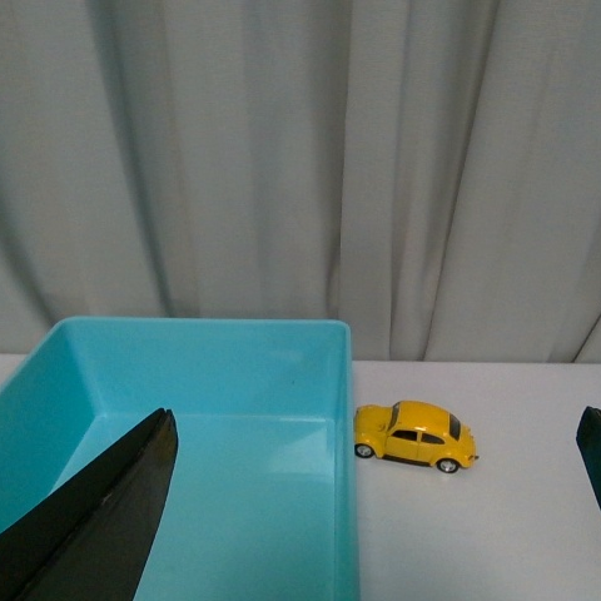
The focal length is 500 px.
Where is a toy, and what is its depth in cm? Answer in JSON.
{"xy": [418, 432], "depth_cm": 39.7}
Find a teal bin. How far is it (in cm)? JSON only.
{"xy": [257, 526], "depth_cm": 36.7}
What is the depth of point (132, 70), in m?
0.39
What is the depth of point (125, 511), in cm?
7.9
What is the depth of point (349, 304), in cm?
49.1
